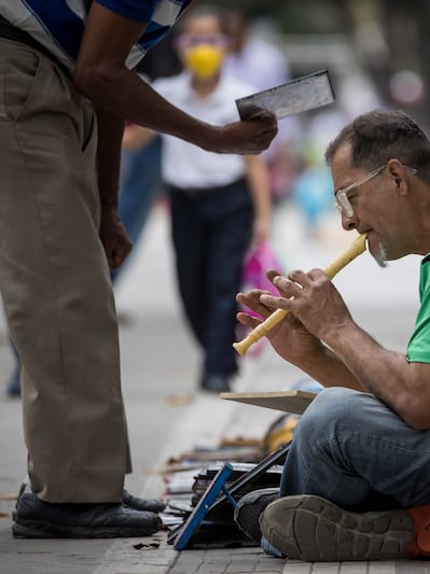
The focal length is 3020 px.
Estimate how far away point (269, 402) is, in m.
9.340
